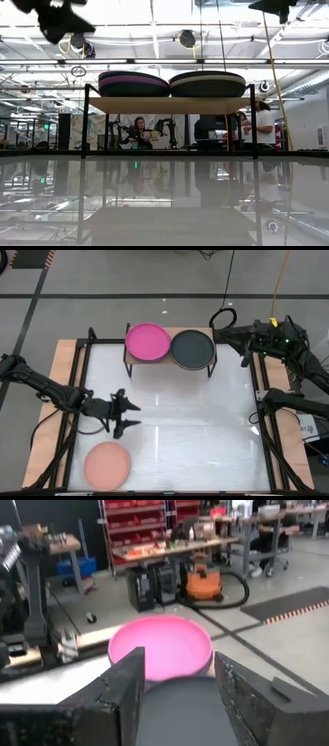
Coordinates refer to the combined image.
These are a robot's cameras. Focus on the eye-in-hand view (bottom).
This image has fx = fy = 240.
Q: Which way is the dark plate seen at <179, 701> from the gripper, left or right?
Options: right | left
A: right
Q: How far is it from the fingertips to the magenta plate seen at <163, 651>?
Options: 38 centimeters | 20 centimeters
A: 38 centimeters
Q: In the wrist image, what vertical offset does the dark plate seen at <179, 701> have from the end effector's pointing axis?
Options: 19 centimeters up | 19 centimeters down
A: 19 centimeters down
